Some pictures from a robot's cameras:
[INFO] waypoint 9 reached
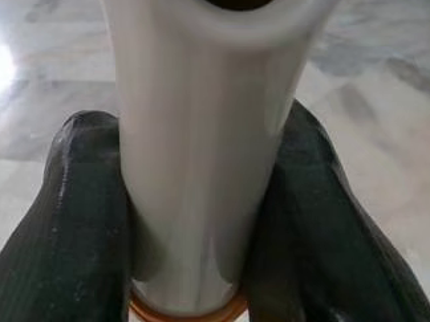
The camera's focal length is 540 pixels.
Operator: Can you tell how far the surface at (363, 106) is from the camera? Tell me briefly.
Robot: The depth is 124.1 centimetres.
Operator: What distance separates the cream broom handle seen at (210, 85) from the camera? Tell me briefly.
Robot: Around 5.9 centimetres.
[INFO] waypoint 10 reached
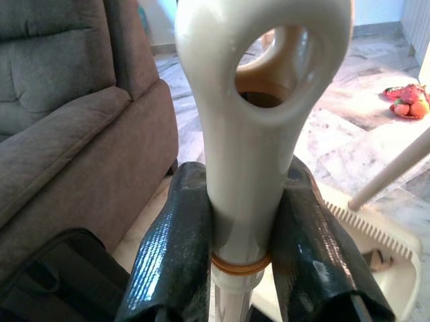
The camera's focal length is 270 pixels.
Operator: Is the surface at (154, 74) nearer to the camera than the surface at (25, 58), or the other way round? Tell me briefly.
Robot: The surface at (25, 58) is closer.
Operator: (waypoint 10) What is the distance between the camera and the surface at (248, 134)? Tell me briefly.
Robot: Around 6.0 centimetres.
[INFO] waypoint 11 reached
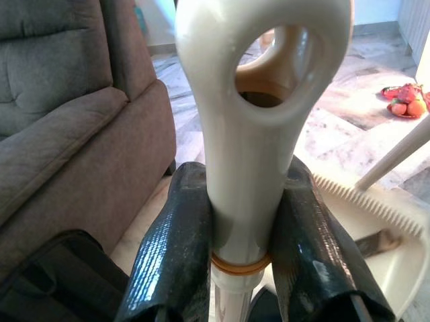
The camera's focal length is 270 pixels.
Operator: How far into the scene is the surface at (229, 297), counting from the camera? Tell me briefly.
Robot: Approximately 10.8 centimetres.
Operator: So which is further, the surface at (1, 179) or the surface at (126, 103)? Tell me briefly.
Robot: The surface at (126, 103), I'd say.
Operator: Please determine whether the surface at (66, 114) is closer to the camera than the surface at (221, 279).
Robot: No
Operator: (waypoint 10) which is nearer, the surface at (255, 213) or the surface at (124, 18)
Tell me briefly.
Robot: The surface at (255, 213), it seems.
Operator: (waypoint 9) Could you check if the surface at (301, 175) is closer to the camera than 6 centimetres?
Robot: No
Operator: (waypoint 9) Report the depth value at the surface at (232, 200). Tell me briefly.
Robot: Maybe 7.1 centimetres.
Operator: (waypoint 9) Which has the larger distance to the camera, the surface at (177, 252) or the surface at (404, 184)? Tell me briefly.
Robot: The surface at (404, 184) is farther.
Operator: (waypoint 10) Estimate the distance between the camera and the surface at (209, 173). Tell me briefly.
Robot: That's 7.2 centimetres.
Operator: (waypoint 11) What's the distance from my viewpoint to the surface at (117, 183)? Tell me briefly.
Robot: Looks like 87.9 centimetres.
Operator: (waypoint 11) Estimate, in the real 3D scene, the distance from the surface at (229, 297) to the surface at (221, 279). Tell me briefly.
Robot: 1.8 centimetres
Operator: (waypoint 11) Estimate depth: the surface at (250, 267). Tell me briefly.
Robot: 8.4 centimetres.
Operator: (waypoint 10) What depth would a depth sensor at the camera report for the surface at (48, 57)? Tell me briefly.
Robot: 81.7 centimetres from the camera.
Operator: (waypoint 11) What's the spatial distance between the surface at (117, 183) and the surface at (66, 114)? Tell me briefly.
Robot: About 25.4 centimetres apart.
